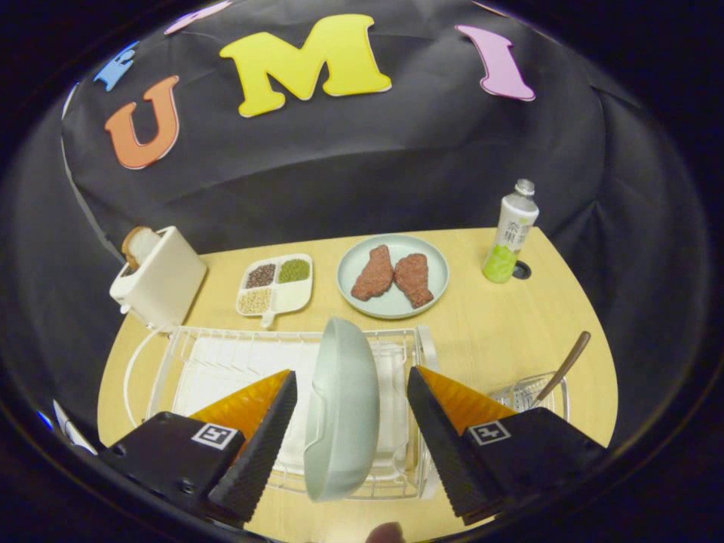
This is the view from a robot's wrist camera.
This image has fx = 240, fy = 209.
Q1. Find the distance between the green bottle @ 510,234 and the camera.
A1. 33.8 cm

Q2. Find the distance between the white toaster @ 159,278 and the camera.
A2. 36.0 cm

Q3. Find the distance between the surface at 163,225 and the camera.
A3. 59.0 cm

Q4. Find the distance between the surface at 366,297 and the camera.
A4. 42.5 cm

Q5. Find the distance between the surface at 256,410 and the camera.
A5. 8.8 cm

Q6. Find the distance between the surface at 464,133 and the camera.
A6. 46.5 cm

